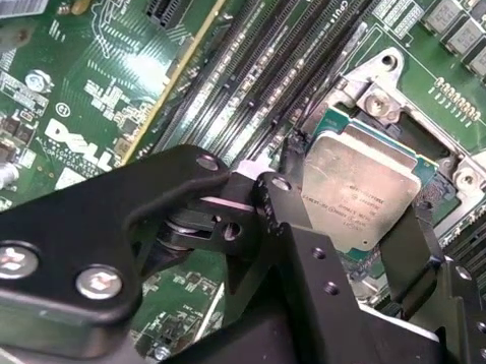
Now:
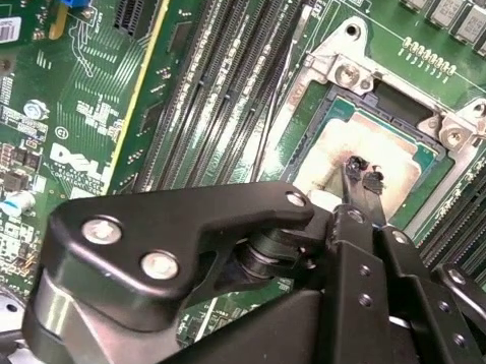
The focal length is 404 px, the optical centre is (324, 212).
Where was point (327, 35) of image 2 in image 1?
[363, 61]
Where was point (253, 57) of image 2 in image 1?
[285, 69]
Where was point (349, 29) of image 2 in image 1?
[385, 59]
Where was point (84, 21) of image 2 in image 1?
[111, 0]
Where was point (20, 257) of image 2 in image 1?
out of view
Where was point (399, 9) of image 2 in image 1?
[438, 49]
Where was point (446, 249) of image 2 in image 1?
hidden
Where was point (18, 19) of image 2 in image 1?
out of view
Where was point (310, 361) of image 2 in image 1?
on the gripper
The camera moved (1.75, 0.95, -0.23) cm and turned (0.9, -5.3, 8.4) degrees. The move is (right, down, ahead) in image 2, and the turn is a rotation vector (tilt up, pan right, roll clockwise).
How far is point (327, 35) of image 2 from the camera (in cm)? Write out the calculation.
Same point in image 1: (363, 61)
Lens distortion: small
Without the rotation = (363, 61) rotated by (-0.9, 5.3, -8.4) degrees = (378, 60)
Parallax in x = 378 − 327 = 51 px
Pixels from centre = 378 − 324 = 54 px
Depth = (focal length × move right − pixels from centre × move ahead) / parallax = (404 × 1.75 − 54 × (-0.23)) / 51 = (707 − (-12.42)) / 51 = 719.42 / 51 = 14.1 cm
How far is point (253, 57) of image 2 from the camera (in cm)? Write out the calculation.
Same point in image 1: (285, 69)
Lens distortion: small
Without the rotation = (285, 69) rotated by (-0.9, 5.3, -8.4) degrees = (303, 81)
Parallax in x = 303 − 253 = 50 px
Pixels from centre = 303 − 324 = -21 px
Depth = (focal length × move right − pixels from centre × move ahead) / parallax = (404 × 1.75 − (-21) × (-0.23)) / 50 = (707 − 4.83) / 50 = 702.17 / 50 = 14.0 cm
